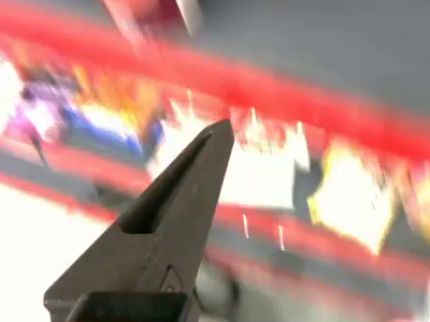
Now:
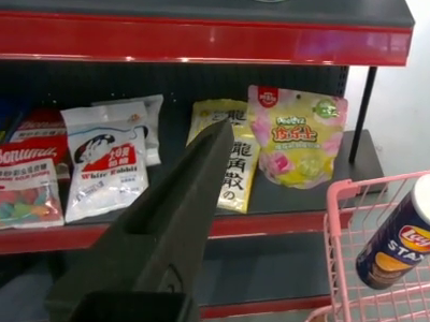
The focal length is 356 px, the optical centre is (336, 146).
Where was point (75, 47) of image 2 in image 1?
[293, 116]
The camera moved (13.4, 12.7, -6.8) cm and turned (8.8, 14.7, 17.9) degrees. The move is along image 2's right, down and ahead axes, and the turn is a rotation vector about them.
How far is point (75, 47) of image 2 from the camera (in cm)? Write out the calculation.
Same point in image 1: (293, 116)
Lens distortion: small
Without the rotation = (293, 116) rotated by (-8.8, -14.7, -17.9) degrees = (197, 201)
Shift in y = 201 - 47 = 154 px
Pixels from centre = 201 - 146 = 55 px
Depth = (focal length * move down - pixels from centre * move ahead) / shift = (356 * 12.7 - 55 * (-6.8)) / 154 = (4521.2 - (-374)) / 154 = 4895.2 / 154 = 31.8 cm
